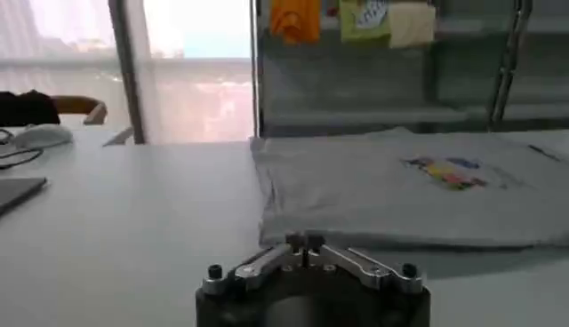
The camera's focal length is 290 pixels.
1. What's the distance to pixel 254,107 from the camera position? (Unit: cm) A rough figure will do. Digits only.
153
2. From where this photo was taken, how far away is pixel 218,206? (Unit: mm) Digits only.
377
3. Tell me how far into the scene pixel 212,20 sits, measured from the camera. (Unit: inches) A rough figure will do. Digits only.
61
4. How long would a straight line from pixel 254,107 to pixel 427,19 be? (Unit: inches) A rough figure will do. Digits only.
34
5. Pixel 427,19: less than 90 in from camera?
yes
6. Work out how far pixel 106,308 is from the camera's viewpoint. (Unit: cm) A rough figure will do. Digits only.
23
